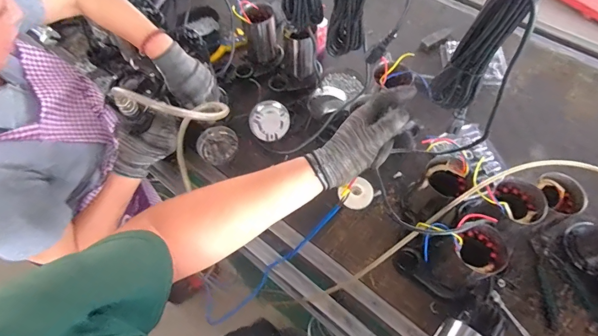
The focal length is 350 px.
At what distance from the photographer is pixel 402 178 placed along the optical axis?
891 millimetres

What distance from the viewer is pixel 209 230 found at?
17.27 inches

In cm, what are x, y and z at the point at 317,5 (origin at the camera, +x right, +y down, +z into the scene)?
(3.2, -29.9, 64.4)

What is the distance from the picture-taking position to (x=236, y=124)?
95.8cm

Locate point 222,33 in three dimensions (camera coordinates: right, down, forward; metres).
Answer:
(-0.243, -0.425, 1.094)

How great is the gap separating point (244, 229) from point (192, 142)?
50.9cm

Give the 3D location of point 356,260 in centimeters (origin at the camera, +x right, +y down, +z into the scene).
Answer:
(12.5, 20.7, 80.6)

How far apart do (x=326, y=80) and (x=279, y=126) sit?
206 mm

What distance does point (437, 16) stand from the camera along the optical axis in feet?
3.74

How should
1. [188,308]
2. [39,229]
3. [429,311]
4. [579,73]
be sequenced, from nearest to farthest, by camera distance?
1. [39,229]
2. [429,311]
3. [579,73]
4. [188,308]

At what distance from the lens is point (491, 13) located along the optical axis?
437 mm

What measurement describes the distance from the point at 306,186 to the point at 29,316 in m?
0.33

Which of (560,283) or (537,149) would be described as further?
(537,149)

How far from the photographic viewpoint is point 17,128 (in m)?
0.51

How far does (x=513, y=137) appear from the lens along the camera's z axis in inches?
37.67

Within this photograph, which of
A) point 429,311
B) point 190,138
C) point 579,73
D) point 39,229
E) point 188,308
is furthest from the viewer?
point 188,308

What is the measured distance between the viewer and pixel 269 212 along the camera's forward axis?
477mm

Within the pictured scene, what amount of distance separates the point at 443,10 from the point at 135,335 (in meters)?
1.21

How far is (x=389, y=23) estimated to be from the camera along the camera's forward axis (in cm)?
113.5

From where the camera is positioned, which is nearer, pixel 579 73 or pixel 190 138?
pixel 190 138

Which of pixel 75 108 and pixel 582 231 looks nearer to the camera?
pixel 75 108

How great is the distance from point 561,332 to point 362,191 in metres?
0.47

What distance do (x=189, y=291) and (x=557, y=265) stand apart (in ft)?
3.86
